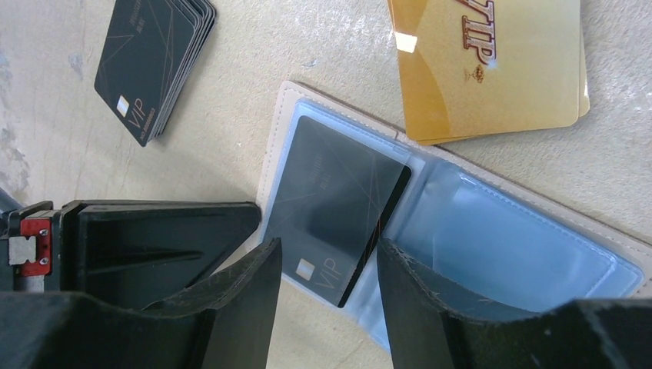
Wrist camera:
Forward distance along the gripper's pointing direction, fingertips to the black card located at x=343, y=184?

2.2 centimetres from the fingertips.

